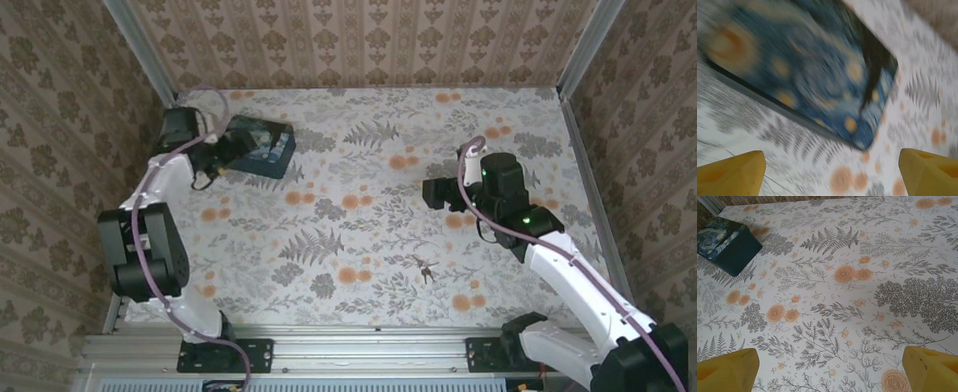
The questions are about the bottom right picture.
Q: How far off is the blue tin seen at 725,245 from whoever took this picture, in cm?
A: 39.4 centimetres.
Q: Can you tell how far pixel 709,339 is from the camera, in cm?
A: 36.3 centimetres.
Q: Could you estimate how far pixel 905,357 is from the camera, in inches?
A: 3.6 inches.
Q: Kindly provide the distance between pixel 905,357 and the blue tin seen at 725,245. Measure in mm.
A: 457 millimetres.
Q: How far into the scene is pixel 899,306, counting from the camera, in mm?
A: 283 millimetres.
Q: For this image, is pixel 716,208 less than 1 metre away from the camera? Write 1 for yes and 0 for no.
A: 1
